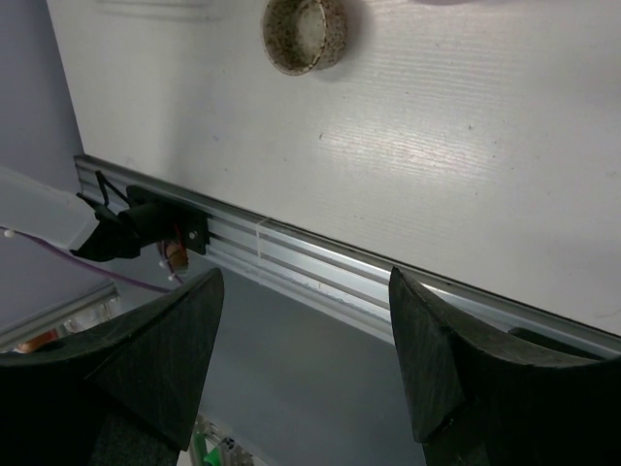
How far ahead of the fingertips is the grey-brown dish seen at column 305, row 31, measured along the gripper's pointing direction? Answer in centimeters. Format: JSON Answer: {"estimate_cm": 28.5}
